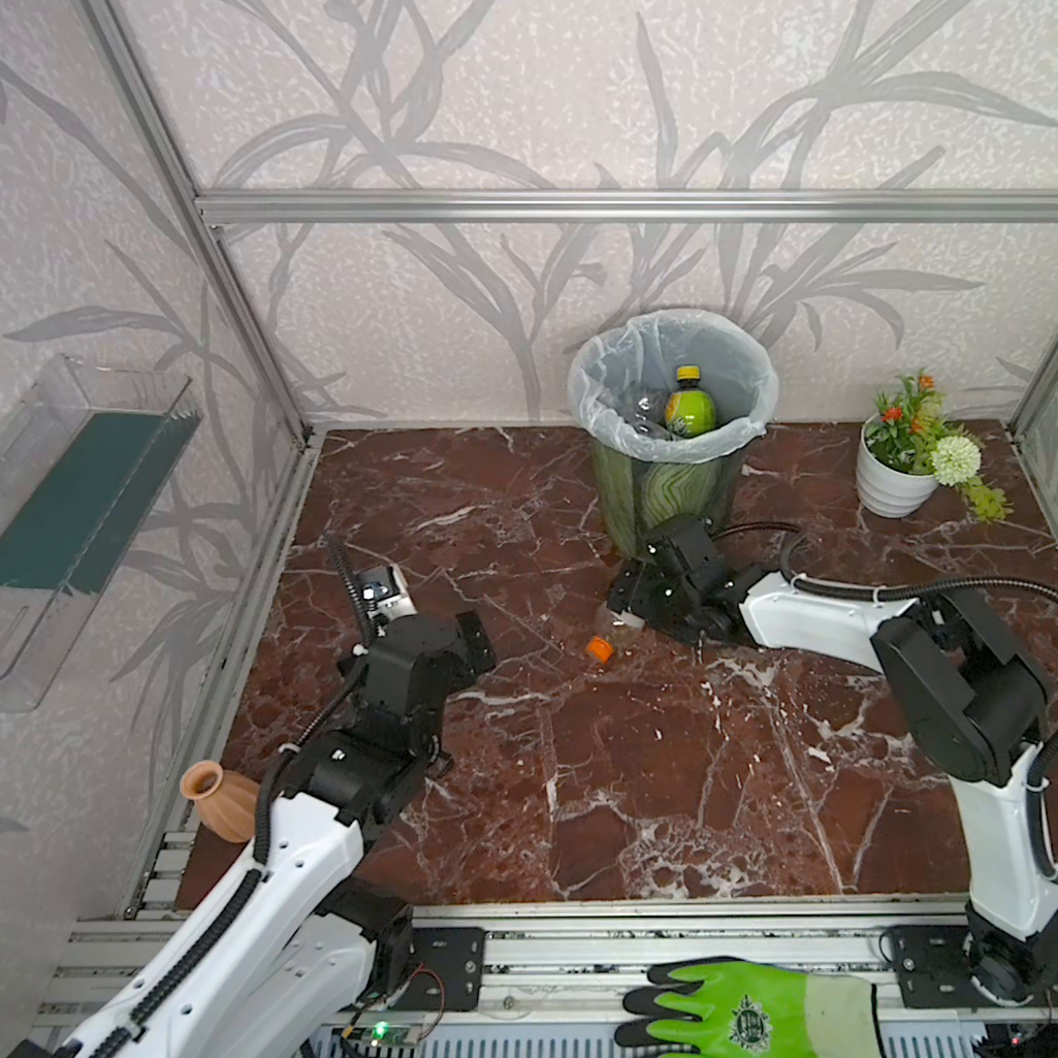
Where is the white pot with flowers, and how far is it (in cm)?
(910, 445), 102.9 cm
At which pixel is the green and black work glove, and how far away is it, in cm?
(732, 1021), 70.8 cm
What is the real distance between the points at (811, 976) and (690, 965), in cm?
11.8
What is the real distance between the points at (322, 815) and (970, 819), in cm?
49.5
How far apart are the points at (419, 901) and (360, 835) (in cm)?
31.1
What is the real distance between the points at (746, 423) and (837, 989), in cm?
57.6
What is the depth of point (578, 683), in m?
0.949
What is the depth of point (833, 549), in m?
1.085
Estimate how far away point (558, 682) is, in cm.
95.0
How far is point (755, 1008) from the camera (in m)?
0.718
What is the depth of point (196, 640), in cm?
100.4
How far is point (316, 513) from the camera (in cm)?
112.9
